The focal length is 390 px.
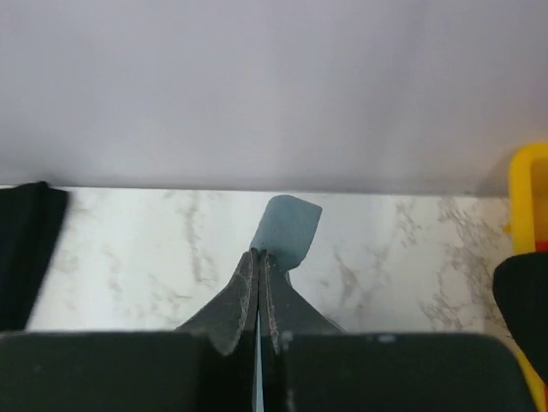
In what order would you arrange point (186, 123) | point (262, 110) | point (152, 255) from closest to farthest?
point (262, 110) < point (186, 123) < point (152, 255)

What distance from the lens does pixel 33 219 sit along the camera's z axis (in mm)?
442

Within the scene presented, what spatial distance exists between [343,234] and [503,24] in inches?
8.17

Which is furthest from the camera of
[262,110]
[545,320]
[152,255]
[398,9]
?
[152,255]

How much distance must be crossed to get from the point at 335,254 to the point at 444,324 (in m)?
0.104

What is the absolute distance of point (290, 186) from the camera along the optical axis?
397 millimetres

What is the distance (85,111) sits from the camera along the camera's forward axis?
1.053 feet

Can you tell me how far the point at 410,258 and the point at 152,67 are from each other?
253 mm

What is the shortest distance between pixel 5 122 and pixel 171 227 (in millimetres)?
187

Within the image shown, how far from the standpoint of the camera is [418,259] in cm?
32.9

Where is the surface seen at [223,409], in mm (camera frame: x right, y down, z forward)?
(-7, 29, 54)

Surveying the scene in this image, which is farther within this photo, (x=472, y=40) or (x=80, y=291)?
(x=80, y=291)

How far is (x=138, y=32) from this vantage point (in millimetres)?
228

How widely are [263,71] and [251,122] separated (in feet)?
0.197

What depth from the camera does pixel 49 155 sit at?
1.362 ft

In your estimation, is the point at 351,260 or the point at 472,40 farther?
the point at 351,260

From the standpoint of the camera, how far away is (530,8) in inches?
7.07

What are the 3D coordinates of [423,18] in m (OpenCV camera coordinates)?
(0.074, -0.093, 0.192)

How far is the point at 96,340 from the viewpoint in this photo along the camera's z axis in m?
0.034

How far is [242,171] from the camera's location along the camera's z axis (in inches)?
15.07

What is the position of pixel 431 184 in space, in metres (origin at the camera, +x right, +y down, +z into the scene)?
(0.141, -0.019, 0.347)

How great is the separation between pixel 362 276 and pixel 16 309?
37.3 cm

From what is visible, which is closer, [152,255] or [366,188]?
[366,188]
